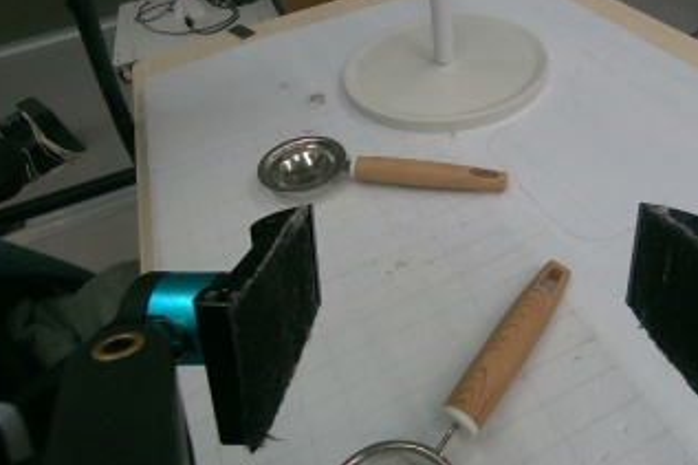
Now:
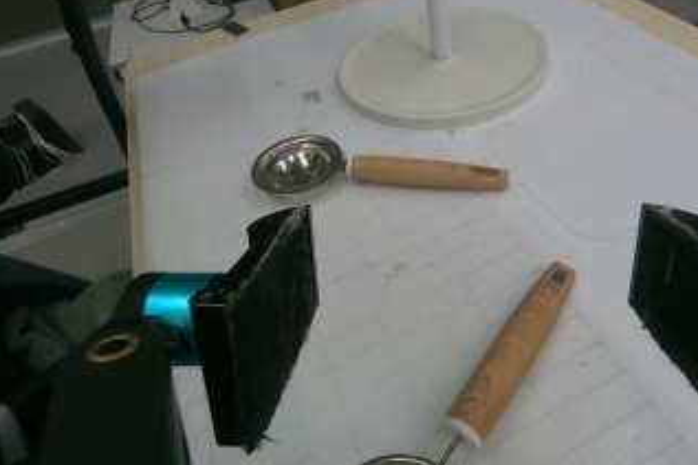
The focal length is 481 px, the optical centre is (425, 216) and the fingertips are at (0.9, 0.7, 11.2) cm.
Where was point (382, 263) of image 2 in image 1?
[383, 260]
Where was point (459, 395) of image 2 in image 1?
[457, 386]
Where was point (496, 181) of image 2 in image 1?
[495, 183]
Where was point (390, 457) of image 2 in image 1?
[390, 443]
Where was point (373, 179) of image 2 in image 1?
[375, 179]
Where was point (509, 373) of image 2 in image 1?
[505, 365]
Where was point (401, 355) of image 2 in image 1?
[401, 348]
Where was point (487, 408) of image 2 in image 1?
[483, 398]
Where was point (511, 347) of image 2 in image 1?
[507, 340]
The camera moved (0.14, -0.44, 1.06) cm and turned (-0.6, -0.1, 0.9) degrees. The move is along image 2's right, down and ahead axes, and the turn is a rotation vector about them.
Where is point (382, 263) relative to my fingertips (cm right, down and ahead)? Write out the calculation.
Match in image 1: (383, 260)
Lens distortion: small
Corrected for the turn = (383, 260) rotated by (0.6, 0.1, -0.9) degrees = (385, 256)
Parallax in y = 256 − 263 = -7 px, too small to triangulate
Estimated depth ≈ 32.4 cm
Right of the camera = (x − centre x) × depth / focal length = (382 − 425) × 32.4 / 481 = -2.9 cm
Down from the camera = (y − centre y) × depth / focal length = (263 − 216) × 32.4 / 481 = 3.2 cm
Offset = (right, down, depth) − fingertips = (-2.9, 3.2, 32.4) − (0.9, 0.7, 11.2) = (-3.8, 2.5, 21.2) cm
Between the fingers? no
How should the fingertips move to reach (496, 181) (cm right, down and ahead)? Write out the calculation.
Match in image 1: (495, 183)
Lens distortion: small
Corrected for the turn = (495, 183) rotated by (0.6, 0.1, -0.9) degrees = (495, 177)
Parallax in y = 177 − 181 = -4 px, too small to triangulate
Estimated depth ≈ 34.9 cm
Right of the camera = (x − centre x) × depth / focal length = (496 − 425) × 34.9 / 481 = 5.2 cm
Down from the camera = (y − centre y) × depth / focal length = (181 − 216) × 34.9 / 481 = -2.5 cm
Offset = (right, down, depth) − fingertips = (5.2, -2.5, 34.9) − (0.9, 0.7, 11.2) = (4.3, -3.2, 23.7) cm
Between the fingers? no
